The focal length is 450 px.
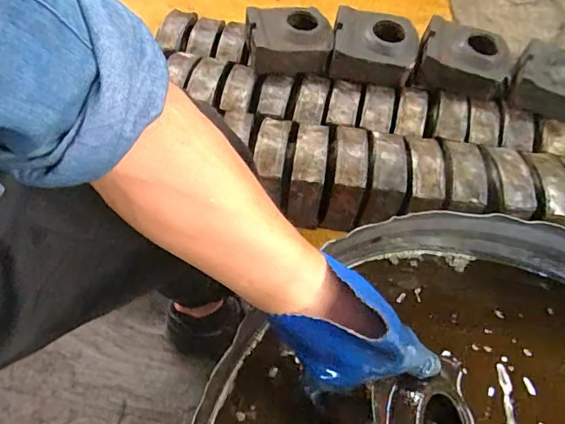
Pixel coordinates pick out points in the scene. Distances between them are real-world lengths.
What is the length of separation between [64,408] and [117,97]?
67.3 cm

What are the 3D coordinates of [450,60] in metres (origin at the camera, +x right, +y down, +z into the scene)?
(0.369, -0.332, 1.000)

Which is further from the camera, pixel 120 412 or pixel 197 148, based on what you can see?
pixel 120 412

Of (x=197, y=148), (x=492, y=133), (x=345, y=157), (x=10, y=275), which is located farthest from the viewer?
(x=492, y=133)

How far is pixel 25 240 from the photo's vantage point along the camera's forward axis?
14.12 inches

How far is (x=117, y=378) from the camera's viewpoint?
0.766 metres

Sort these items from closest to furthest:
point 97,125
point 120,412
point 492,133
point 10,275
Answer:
point 97,125 < point 10,275 < point 120,412 < point 492,133

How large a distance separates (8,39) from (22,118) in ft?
0.123

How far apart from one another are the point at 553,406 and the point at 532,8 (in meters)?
1.682

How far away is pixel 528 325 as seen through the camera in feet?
1.794

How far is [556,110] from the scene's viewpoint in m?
0.982

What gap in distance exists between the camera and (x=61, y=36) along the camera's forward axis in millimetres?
233

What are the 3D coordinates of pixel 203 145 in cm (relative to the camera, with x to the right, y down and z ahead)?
(-5.5, -4.6, 30.7)

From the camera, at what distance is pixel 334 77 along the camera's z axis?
42.43 inches

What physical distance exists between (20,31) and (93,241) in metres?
0.202

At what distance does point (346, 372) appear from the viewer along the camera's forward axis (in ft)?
1.244

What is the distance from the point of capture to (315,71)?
1.081 m

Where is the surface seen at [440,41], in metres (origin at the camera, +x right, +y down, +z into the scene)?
(0.357, -0.386, 1.032)

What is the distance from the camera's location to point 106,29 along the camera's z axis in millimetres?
261

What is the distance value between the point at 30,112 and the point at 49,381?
0.688 metres

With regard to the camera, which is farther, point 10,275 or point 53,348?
point 53,348

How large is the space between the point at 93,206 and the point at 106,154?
0.351ft

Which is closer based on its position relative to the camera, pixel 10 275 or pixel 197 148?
pixel 197 148
